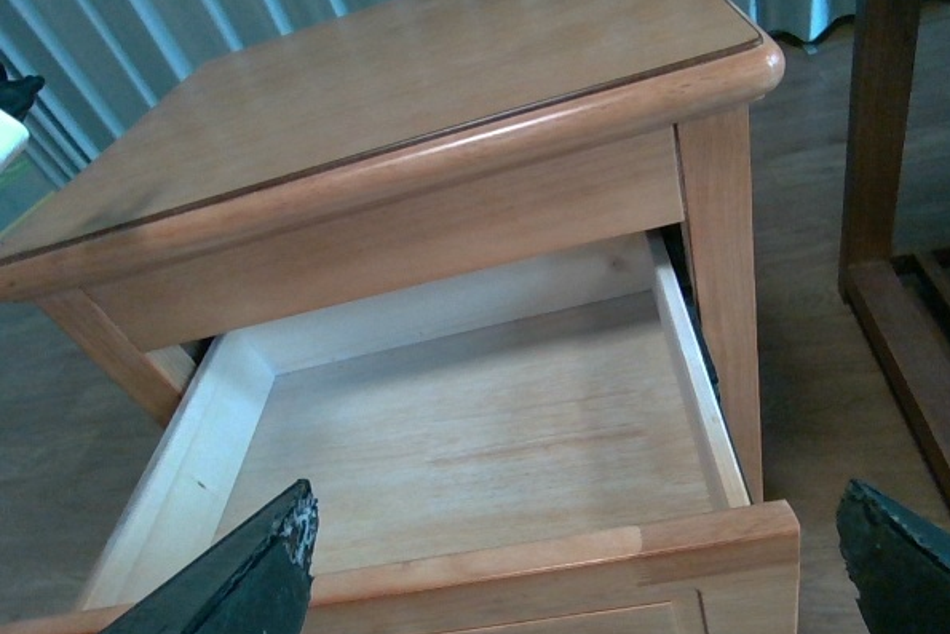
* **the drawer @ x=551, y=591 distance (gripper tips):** 17 centimeters.
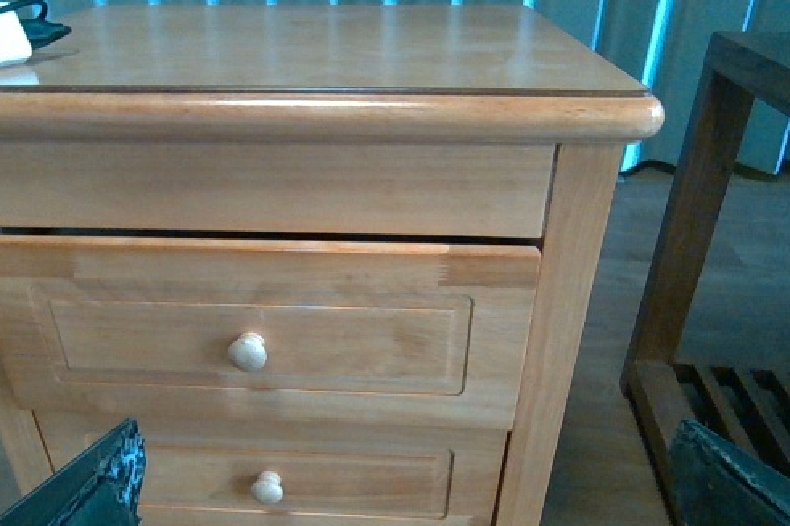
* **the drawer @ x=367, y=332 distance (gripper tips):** 34 centimeters.
